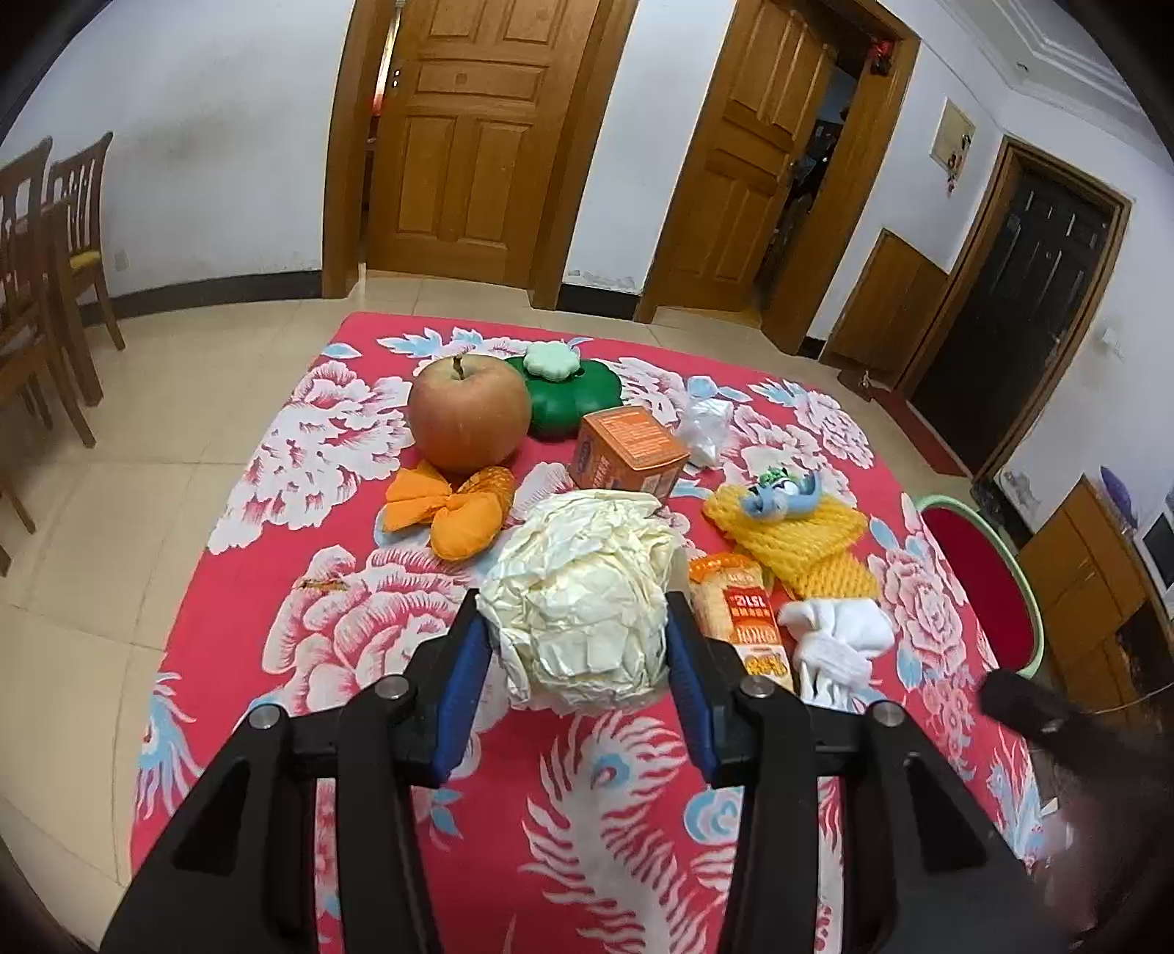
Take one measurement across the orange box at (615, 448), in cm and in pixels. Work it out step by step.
Physical span ≈ 6.3 cm
Endpoints: (576, 441), (686, 461)
Apparent span = √((686 − 576)² + (461 − 441)²) = 112 px
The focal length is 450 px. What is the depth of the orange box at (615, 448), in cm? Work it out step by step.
Depth = focal length × physical span ÷ apparent span = 450 × 6.3 ÷ 112 = 25.3 cm
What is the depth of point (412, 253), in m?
1.744
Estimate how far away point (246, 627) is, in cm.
15.4
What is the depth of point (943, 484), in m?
1.686
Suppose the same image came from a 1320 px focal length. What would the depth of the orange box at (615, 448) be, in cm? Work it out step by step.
Depth = focal length × physical span ÷ apparent span = 1320 × 6.3 ÷ 112 = 74.2 cm
